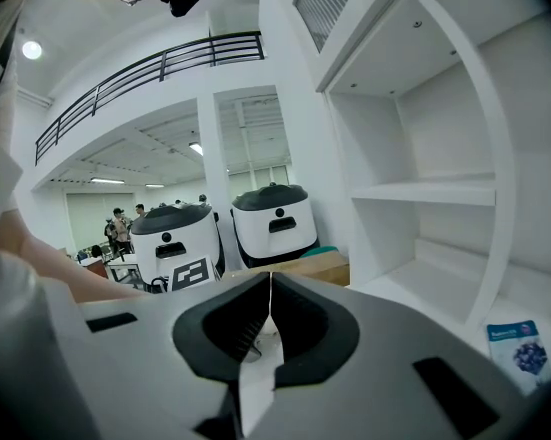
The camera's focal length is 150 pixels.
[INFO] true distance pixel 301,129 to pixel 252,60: 56.2 inches
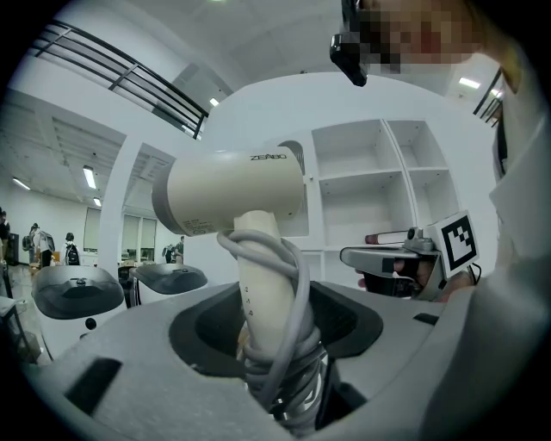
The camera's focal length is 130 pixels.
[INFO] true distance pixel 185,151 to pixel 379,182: 86.3 inches
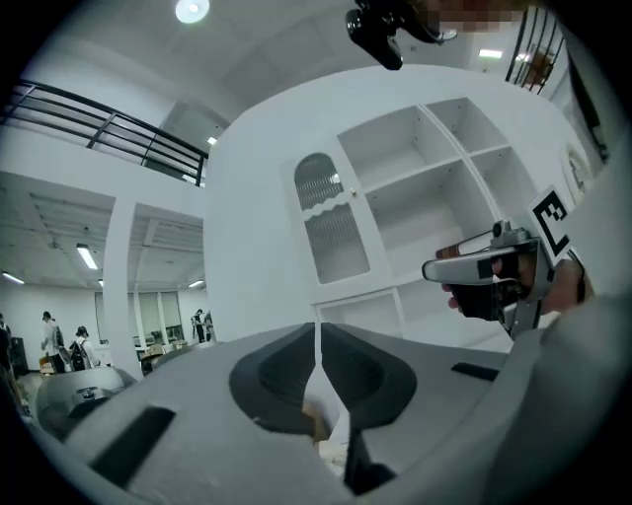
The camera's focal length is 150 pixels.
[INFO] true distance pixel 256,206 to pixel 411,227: 40.1 inches
